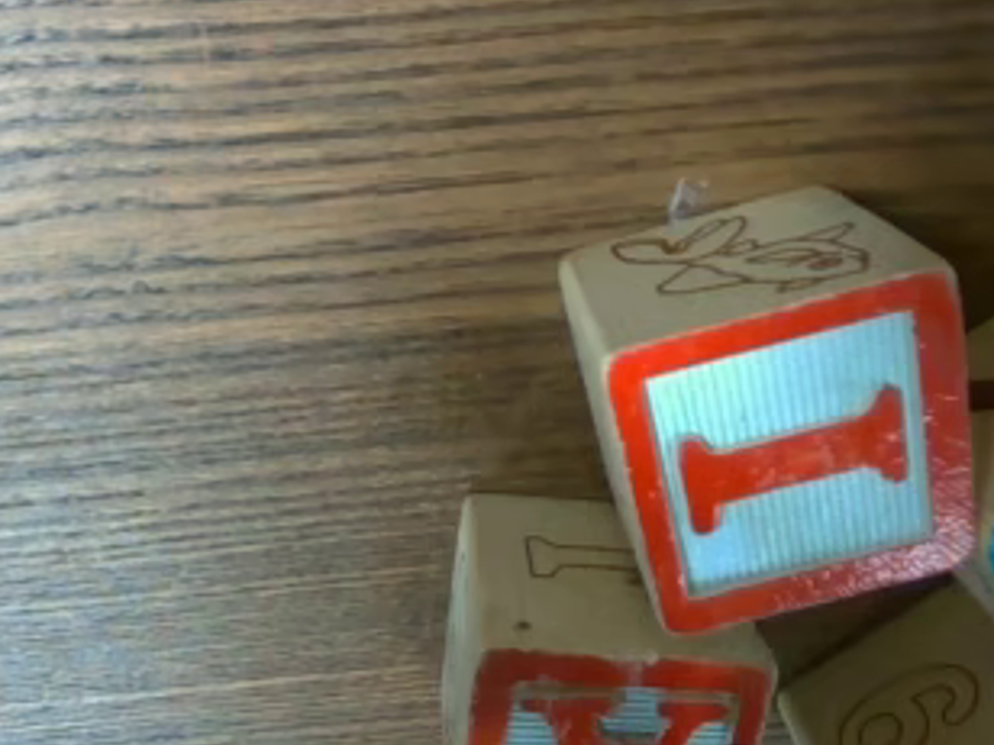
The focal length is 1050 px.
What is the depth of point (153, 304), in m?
0.114
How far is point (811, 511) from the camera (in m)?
0.093
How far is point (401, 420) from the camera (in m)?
0.121
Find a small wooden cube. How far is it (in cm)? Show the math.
Position in the image: (763, 317)
Opposite edges: (605, 448), (961, 358)
Span in pixels = sqrt((961 - 605)^2 + (448 - 358)^2) = 367 px
Physical span ≈ 3.0 cm
Distance = focal length * physical span / span in pixels = 1050 * 3.0 / 367 = 8.6 cm
